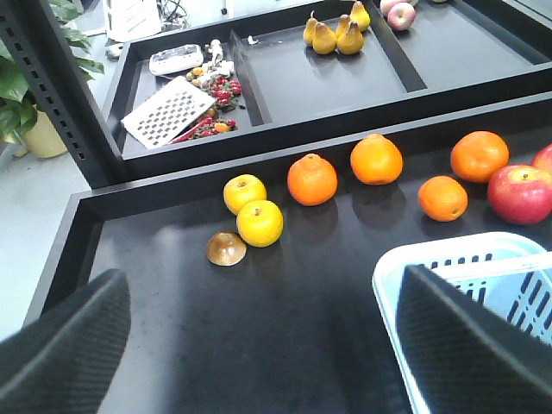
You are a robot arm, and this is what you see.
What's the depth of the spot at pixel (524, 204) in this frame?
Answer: 64.2 centimetres, roughly.
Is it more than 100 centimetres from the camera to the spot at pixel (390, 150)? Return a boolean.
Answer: False
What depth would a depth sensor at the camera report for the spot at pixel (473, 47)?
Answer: It's 115.2 centimetres away.
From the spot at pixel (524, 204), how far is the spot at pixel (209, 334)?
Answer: Around 50.7 centimetres.
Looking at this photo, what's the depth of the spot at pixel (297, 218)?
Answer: Depth: 78.7 centimetres.
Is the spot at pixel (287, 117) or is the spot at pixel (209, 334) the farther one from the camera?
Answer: Looks like the spot at pixel (287, 117).
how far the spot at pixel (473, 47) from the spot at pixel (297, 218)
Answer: Just about 75.7 centimetres.
